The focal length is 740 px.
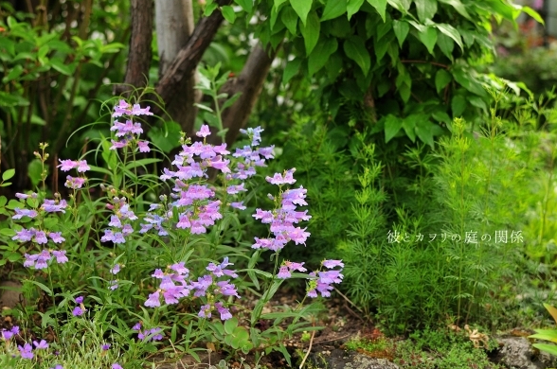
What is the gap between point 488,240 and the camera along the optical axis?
2922 mm

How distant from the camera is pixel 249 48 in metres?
4.59

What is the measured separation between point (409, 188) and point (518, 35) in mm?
7229

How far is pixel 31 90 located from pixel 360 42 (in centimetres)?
190

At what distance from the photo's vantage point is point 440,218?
305 cm

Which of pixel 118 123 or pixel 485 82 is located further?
pixel 485 82

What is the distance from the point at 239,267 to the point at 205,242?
0.65 metres

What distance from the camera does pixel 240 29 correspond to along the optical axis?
459 centimetres

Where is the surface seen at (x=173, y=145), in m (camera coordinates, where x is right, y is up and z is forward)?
(-0.50, 0.19, 3.52)

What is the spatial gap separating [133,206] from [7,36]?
3.79 ft

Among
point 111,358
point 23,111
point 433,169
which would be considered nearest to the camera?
point 111,358

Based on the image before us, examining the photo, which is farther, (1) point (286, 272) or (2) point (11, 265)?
(2) point (11, 265)

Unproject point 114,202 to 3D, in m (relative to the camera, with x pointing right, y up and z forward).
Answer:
(-0.55, -0.06, 2.47)

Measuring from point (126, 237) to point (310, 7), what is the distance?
1114 mm

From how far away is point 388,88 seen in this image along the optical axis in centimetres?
345

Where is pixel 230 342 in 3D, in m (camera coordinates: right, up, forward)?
(-0.16, -0.54, 2.53)

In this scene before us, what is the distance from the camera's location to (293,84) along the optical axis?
4.50 m

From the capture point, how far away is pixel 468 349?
2.82 m

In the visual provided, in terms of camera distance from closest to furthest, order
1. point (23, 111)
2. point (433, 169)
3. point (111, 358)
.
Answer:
1. point (111, 358)
2. point (433, 169)
3. point (23, 111)

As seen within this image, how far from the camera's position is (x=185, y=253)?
2.56 m

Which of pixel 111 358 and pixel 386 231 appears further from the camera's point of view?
pixel 386 231

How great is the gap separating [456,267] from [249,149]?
93cm

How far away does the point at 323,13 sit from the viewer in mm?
2963
